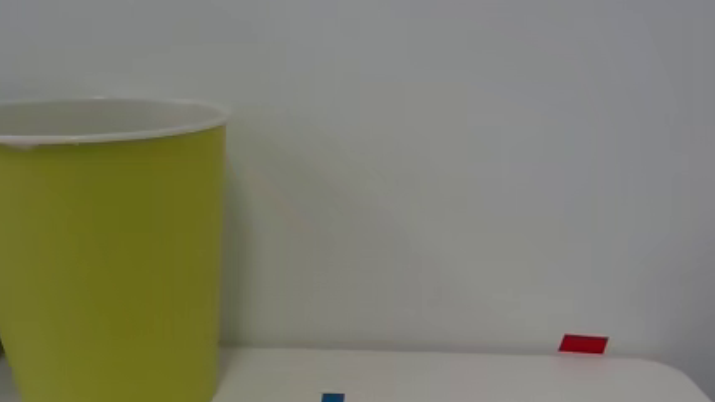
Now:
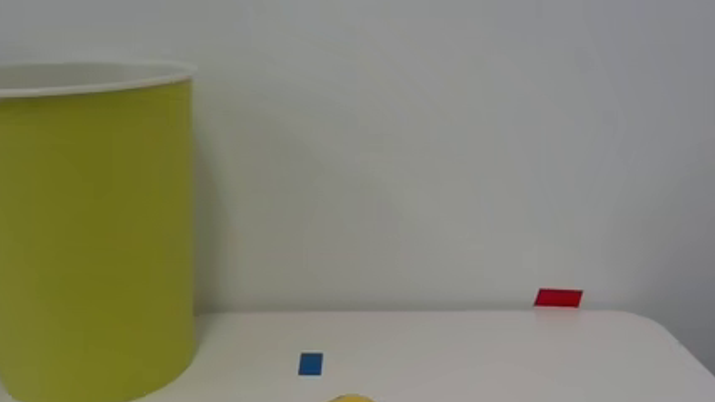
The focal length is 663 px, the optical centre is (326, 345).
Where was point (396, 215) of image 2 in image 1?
[422, 257]
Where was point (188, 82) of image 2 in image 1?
[221, 128]
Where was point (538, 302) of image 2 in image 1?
[562, 348]
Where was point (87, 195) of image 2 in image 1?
[119, 237]
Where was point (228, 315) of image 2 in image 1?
[251, 350]
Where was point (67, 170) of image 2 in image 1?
[101, 213]
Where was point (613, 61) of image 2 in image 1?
[646, 112]
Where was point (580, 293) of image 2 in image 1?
[605, 340]
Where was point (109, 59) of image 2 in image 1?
[145, 97]
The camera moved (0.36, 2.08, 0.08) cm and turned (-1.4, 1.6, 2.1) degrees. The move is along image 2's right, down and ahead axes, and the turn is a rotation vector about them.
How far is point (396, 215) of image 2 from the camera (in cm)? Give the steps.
In image 1: (422, 257)
Lens distortion: small
With the camera's turn undone = (422, 257) rotated by (1.4, -1.6, -2.1) degrees = (400, 238)
Shift in y = 238 − 215 = 23 px
Pixels from centre = 238 − 345 = -107 px
Depth = (focal length × move down − pixels from centre × move ahead) ÷ shift = (663 × 2.08 − (-107) × 0.08) ÷ 23 = (1379.04 − (-8.56)) ÷ 23 = 1387.6 ÷ 23 = 60.3 cm
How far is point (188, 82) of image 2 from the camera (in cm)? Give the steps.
In image 1: (221, 128)
Lens distortion: small
With the camera's turn undone = (221, 128) rotated by (1.4, -1.6, -2.1) degrees = (193, 113)
Shift in y = 113 − 82 = 31 px
Pixels from centre = 113 − 345 = -232 px
Depth = (focal length × move down − pixels from centre × move ahead) ÷ shift = (663 × 2.08 − (-232) × 0.08) ÷ 31 = (1379.04 − (-18.56)) ÷ 31 = 1397.6 ÷ 31 = 45.1 cm
